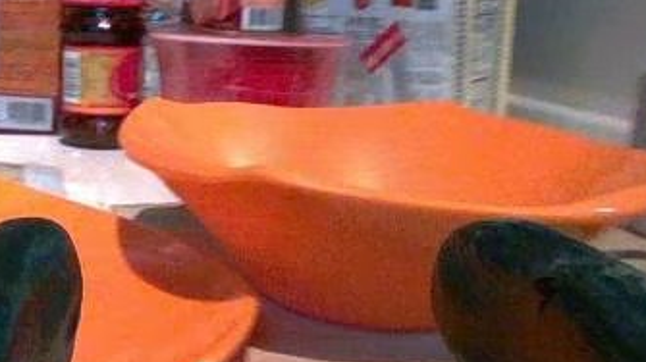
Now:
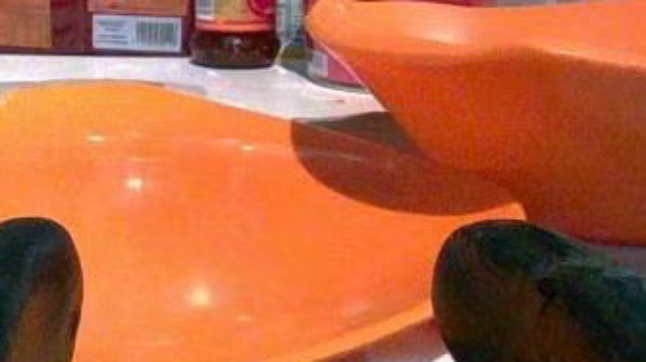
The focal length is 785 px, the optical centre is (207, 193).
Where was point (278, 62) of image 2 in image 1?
hidden
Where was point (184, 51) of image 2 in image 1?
[54, 129]
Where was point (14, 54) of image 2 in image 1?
out of view
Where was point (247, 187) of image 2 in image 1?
hidden
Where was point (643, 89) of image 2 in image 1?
[356, 211]
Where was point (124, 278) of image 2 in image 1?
out of view
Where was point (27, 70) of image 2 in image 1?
out of view
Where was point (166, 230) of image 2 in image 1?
out of view
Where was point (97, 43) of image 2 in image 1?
out of view
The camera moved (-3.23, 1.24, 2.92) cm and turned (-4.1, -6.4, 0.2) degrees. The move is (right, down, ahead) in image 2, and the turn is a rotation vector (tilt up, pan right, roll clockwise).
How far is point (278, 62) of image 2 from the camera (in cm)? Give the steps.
Match in image 1: hidden, so can't triangulate
Estimated depth ≈ 54.1 cm
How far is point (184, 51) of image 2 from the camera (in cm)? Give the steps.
Match in image 1: (54, 129)
Lens distortion: small
Without the rotation = (54, 129) rotated by (4.1, 6.4, -0.2) degrees = (142, 74)
Disparity in x = 142 − 184 = -42 px
Pixels from centre = 142 − 207 = -65 px
Depth = (focal length × move right − pixels from centre × move ahead) / disparity = (785 × (-3.23) − (-65) × 2.92) / (-42) = (-2535.55 − (-189.8)) / (-42) = -2345.75 / (-42) = 55.9 cm
